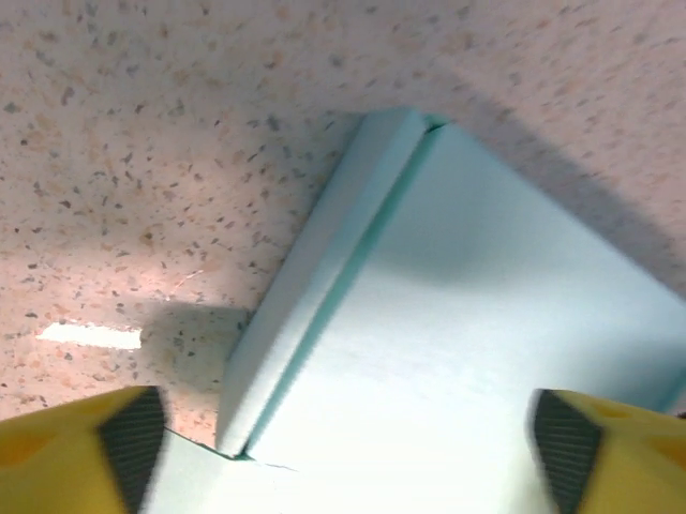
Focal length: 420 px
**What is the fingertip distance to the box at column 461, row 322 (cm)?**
4.5

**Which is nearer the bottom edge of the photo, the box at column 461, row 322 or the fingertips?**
the fingertips

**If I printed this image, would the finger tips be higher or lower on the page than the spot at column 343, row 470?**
higher

